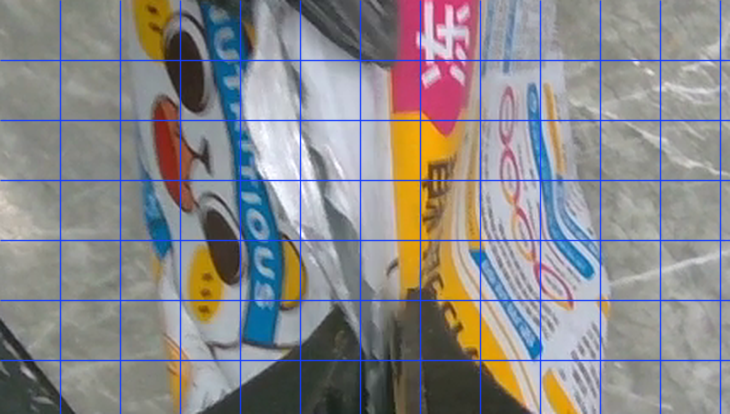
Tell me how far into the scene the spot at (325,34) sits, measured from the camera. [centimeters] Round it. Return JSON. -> {"value_cm": 12}
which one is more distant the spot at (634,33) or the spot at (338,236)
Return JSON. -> {"value": "spot at (634,33)"}
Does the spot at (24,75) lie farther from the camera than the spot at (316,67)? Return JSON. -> {"value": true}
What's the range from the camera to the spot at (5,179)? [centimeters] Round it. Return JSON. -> {"value_cm": 37}
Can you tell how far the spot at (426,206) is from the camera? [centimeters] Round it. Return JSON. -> {"value_cm": 14}
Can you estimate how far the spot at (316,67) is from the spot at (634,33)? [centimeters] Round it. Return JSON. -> {"value_cm": 35}
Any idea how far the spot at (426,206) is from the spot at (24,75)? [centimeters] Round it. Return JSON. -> {"value_cm": 30}
